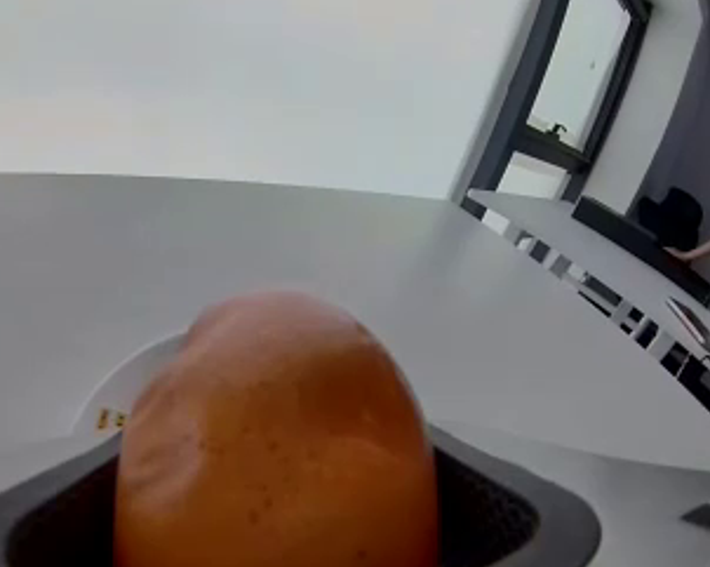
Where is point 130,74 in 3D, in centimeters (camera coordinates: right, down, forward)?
(-39.0, -37.7, 48.8)

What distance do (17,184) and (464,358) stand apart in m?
0.451

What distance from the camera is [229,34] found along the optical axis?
0.549 metres

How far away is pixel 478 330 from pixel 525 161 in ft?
4.179

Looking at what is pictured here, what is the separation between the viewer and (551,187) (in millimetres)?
1637

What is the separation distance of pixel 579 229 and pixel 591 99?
3.267 ft

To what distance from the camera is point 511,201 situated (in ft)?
2.734

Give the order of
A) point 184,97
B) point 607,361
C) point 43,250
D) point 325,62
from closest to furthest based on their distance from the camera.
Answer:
1. point 43,250
2. point 607,361
3. point 184,97
4. point 325,62

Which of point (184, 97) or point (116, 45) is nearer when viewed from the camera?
point (116, 45)

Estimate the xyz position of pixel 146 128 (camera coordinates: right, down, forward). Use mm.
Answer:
(-393, -300, 567)

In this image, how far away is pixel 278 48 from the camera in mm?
623

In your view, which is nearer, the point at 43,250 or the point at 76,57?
the point at 43,250

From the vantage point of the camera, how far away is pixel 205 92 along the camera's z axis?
1.947 ft

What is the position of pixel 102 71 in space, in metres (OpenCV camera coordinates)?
(-0.429, -0.371, 0.455)

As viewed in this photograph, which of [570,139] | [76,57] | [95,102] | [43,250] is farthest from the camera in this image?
[570,139]

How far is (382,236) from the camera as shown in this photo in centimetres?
41.9

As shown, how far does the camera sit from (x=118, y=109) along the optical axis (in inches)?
20.18

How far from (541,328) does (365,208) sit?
25.7 cm

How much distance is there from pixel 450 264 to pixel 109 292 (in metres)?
0.352

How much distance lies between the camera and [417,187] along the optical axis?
44.75 inches

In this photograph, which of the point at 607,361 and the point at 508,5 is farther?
the point at 508,5

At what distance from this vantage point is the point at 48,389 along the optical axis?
0.468 feet

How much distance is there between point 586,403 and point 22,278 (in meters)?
0.465
